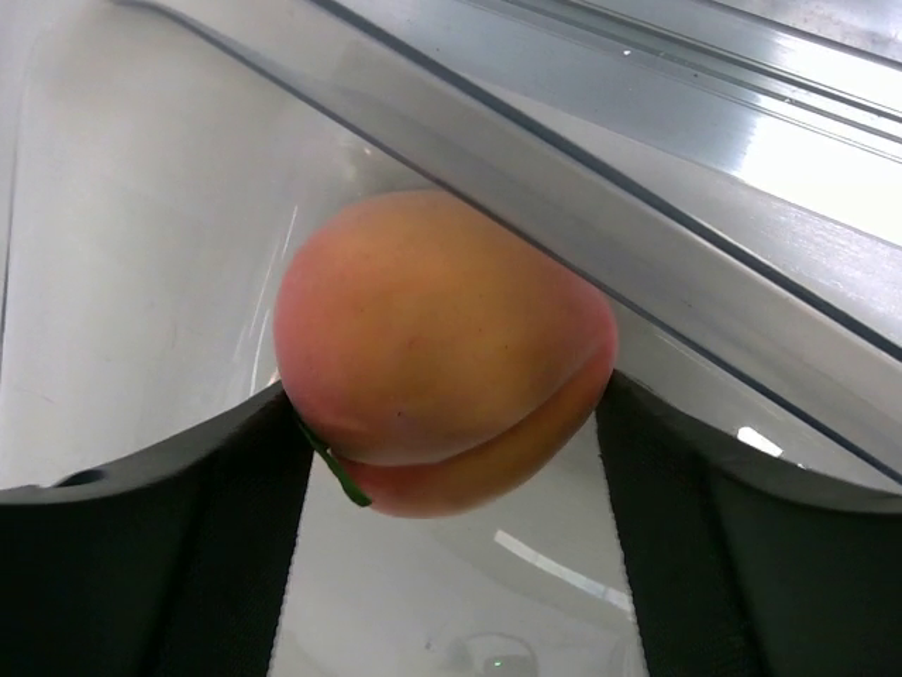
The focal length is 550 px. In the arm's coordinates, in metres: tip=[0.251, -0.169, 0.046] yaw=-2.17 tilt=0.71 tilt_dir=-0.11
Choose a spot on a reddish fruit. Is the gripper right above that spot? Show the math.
Reddish fruit: at (439, 354)
Going straight down, the gripper lands at: (452, 404)
Gap right in the image ≈ 0.011 m, ignoring height (the point only appears left of the landing spot because of the viewpoint)
Gap up in the image ≈ 0.025 m
Image right, in the arm's axes = (cos(yaw), sin(yaw)) = (cos(-2.17), sin(-2.17)) = (-0.564, -0.826)
Image up, in the arm's axes = (-sin(yaw), cos(yaw)) = (0.826, -0.564)
Move = gap right · image right + gap up · image up = 0.011 · (-0.564, -0.826) + 0.025 · (0.826, -0.564) = (0.014, -0.023) m
Target = tip + move = (0.251, -0.169) + (0.014, -0.023) = (0.265, -0.192) m
Length of the move = √(0.014² + (-0.023)²) = 0.027 m
Lined up (within 0.02 m)? 0.027 ≥ 0.02, so no
